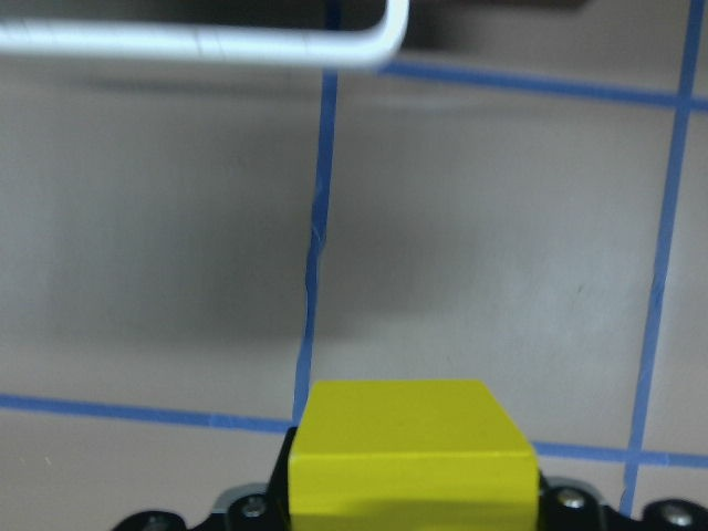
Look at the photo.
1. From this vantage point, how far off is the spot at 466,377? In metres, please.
Somewhere near 0.367 metres.
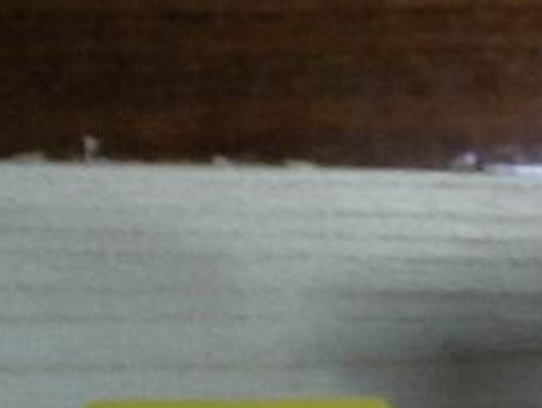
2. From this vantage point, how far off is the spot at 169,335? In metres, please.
Somewhere near 0.187 metres.
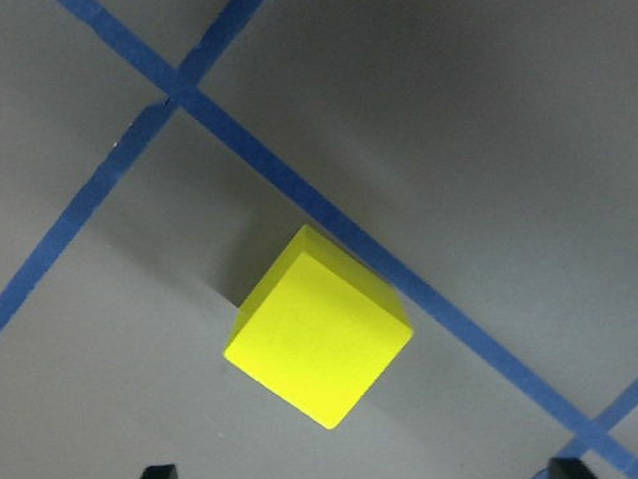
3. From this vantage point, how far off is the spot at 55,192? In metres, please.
Somewhere near 0.234 metres.
